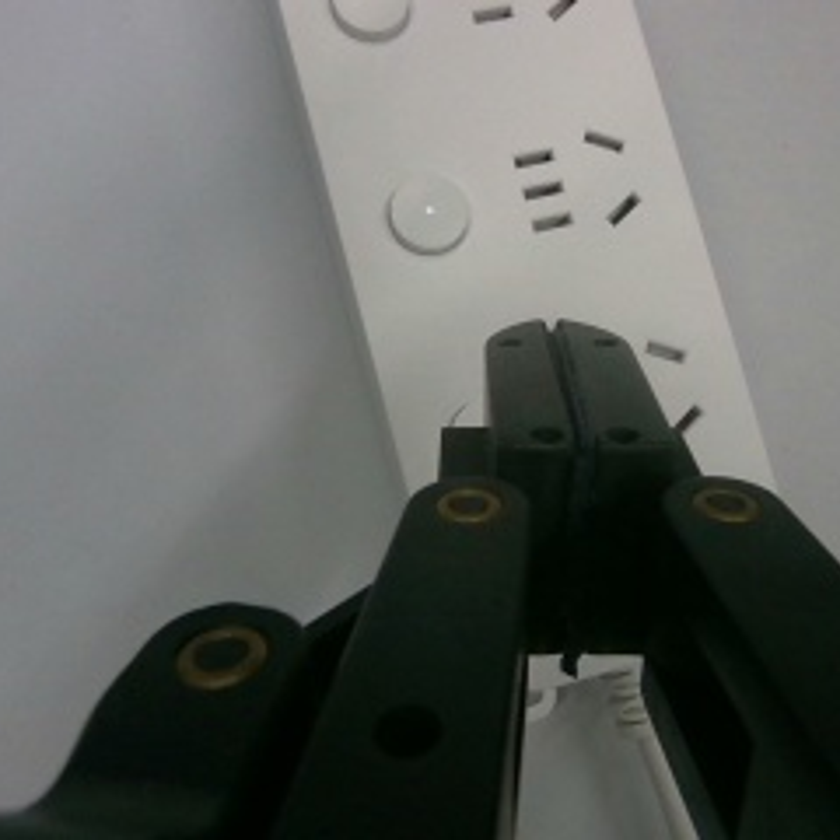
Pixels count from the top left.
**Question:** Is a finger opening of 3 cm wide enough for the round button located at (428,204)?
**Answer:** yes

**Question:** With respect to the round button located at (428,204), what is the relative position of the power strip located at (516,218) along the camera's left/right, up/down and forward/back axes?
**Answer:** right: 1.6 cm, down: 0.2 cm and forward: 0.4 cm

